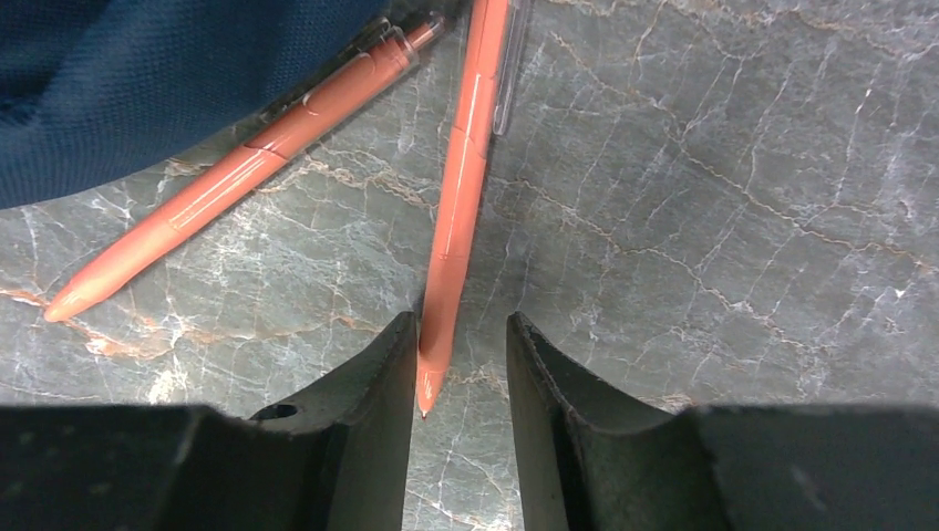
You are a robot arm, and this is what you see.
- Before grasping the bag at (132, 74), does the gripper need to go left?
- yes
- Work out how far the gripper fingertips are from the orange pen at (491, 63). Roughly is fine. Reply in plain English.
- Distance from the claw tips to the orange pen at (491, 63) is estimated at 3 inches.
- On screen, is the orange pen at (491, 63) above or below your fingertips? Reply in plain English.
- In the image, the orange pen at (491, 63) is above the fingertips.
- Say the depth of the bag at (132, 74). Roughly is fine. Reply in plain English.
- From where the picture was taken, the bag at (132, 74) is about 3 inches away.
